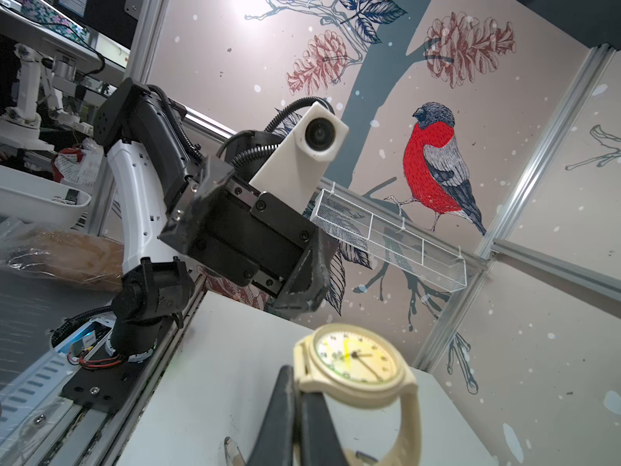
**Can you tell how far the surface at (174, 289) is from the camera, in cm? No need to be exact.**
Approx. 37 cm

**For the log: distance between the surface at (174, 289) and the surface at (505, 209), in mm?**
Approx. 878 mm

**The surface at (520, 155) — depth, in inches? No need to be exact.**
Approx. 30 in

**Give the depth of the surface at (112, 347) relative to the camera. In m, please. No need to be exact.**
Approx. 0.38 m

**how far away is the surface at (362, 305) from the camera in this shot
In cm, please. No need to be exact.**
Approx. 82 cm

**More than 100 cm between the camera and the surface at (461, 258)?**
No

